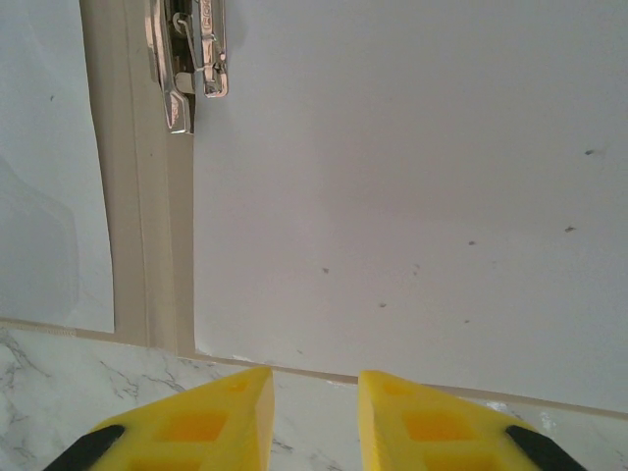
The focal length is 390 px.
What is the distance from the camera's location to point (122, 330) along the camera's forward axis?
0.652ft

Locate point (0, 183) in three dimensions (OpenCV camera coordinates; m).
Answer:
(-0.168, -0.030, 0.205)

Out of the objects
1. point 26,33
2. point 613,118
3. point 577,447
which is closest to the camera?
point 613,118

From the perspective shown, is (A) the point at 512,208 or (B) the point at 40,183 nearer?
(A) the point at 512,208

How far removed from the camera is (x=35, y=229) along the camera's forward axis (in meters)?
0.20

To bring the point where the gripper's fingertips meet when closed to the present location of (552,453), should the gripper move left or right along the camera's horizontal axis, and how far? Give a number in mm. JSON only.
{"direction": "right", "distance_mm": 35}

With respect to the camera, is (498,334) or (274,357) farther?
(274,357)

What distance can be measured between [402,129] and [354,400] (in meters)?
0.12

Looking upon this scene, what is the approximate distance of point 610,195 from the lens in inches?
5.02

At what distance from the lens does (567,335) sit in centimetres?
13.9

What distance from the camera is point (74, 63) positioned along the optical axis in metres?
0.18

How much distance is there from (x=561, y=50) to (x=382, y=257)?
9.2 cm

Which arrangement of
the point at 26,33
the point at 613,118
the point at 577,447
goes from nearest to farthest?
the point at 613,118 → the point at 577,447 → the point at 26,33

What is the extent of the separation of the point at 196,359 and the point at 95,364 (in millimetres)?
66

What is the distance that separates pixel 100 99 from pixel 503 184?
6.99 inches

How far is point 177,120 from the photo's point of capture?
16.8 centimetres

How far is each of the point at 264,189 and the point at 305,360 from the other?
7.7cm

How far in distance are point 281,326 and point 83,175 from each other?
0.12 m

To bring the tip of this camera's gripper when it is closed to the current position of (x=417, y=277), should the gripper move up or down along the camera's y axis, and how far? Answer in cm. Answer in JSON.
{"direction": "up", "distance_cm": 2.1}

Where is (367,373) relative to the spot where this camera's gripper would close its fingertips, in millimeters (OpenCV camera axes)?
(11, -6, -7)

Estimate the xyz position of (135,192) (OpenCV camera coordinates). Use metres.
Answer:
(-0.084, -0.022, 0.181)

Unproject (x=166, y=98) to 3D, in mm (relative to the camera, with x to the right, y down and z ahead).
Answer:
(-64, -61, 166)

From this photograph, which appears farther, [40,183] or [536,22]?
[40,183]

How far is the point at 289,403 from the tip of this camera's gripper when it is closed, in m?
0.09

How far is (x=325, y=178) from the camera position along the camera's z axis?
0.505 feet

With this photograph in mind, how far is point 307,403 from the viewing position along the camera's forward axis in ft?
0.57

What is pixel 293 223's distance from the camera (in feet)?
0.53
